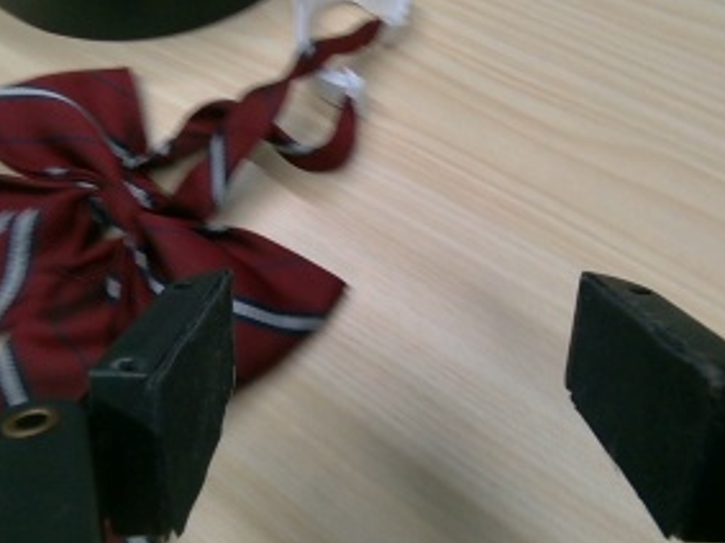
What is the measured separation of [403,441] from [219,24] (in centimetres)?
17.3

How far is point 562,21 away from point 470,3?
1.47 inches

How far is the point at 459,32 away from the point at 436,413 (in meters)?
0.15

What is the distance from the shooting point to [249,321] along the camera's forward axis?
0.15 metres

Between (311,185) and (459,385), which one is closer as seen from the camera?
(459,385)

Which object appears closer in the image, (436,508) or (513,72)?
(436,508)

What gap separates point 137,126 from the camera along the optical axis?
189 mm

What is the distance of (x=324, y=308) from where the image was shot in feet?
0.52

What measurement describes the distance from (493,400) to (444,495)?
0.03m

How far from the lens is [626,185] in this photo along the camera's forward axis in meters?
0.19

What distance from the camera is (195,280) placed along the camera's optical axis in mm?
91

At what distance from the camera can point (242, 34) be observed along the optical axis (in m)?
0.21

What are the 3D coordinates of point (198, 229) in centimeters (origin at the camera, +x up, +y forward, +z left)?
(1.3, 16.8, 5.0)

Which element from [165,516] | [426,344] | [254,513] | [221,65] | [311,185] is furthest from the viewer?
[221,65]

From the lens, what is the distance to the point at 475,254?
17.3cm

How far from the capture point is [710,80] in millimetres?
209

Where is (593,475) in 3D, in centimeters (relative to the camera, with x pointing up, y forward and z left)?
(-5.2, 14.4, -5.9)

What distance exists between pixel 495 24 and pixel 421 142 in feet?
0.23

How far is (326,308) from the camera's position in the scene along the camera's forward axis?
160 millimetres

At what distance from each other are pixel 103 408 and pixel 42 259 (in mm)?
121

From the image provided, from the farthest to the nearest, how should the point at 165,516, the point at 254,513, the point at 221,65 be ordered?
the point at 221,65, the point at 254,513, the point at 165,516

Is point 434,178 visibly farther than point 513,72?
No

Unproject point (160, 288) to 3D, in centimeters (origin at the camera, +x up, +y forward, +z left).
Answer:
(-0.5, 16.0, 5.9)
